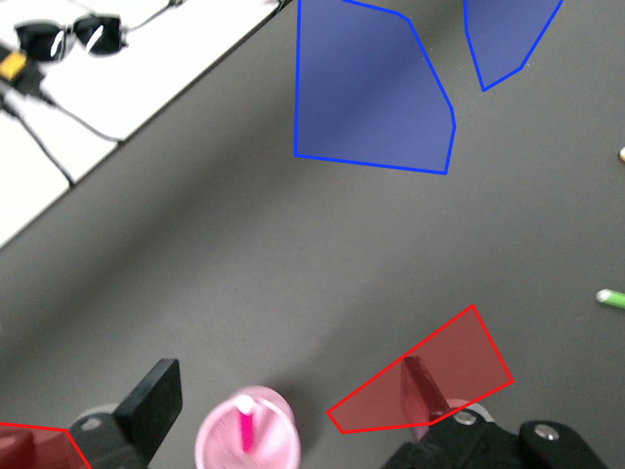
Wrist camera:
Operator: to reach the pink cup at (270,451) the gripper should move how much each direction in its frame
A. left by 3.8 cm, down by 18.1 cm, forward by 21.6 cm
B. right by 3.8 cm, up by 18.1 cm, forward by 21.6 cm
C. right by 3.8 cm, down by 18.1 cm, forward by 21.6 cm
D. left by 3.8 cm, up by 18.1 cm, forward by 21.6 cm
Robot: A
